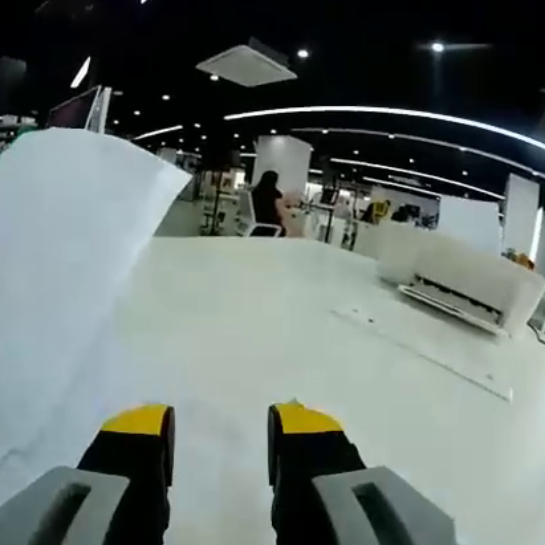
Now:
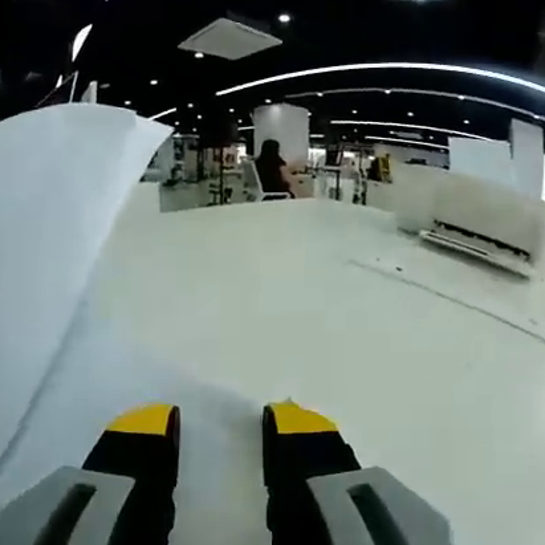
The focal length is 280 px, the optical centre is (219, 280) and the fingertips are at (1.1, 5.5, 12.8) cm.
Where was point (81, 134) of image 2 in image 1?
[114, 169]
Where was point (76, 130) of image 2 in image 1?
[109, 163]
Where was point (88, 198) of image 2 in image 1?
[116, 229]
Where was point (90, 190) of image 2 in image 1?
[119, 225]
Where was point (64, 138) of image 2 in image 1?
[97, 168]
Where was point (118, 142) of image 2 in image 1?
[148, 184]
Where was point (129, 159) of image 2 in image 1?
[155, 201]
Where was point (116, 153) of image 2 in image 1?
[145, 193]
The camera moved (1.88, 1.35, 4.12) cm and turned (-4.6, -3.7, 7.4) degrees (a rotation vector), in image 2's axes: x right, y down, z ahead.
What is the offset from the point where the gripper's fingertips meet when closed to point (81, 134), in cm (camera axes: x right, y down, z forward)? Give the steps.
Same point in image 1: (114, 169)
Lens distortion: too large to triangulate
Depth by eye: about 19.8 cm
Right of the camera: about -12.1 cm
Down from the camera: about -12.8 cm
From the fingertips = (right, down, depth) - fingertips = (-12.1, -12.8, 19.8) - (1.1, 5.5, 12.8) = (-13.2, -18.3, 7.0) cm
Between the fingers? no
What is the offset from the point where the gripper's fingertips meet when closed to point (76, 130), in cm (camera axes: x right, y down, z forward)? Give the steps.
Same point in image 1: (109, 163)
Lens distortion: too large to triangulate
Depth by eye: about 19.9 cm
Right of the camera: about -12.8 cm
Down from the camera: about -13.4 cm
From the fingertips = (right, down, depth) - fingertips = (-12.8, -13.4, 19.9) - (1.1, 5.5, 12.8) = (-13.9, -18.9, 7.1) cm
Between the fingers? no
